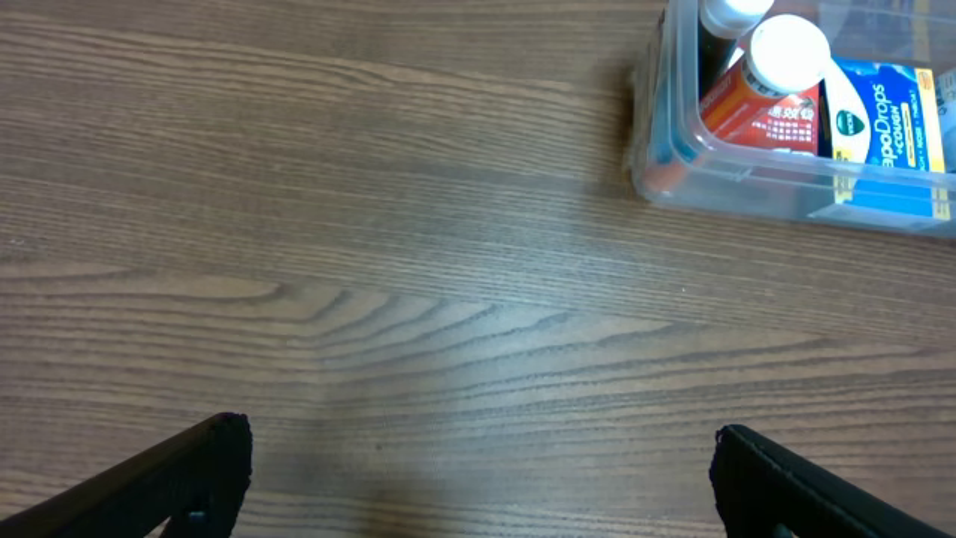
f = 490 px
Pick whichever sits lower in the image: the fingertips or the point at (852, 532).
The point at (852, 532)
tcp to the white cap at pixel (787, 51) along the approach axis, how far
Approx. 15.2 cm
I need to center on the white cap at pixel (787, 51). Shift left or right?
Right
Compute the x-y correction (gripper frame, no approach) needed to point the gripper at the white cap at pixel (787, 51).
13.0 cm right, 6.6 cm up
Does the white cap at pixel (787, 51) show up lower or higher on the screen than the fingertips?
Higher
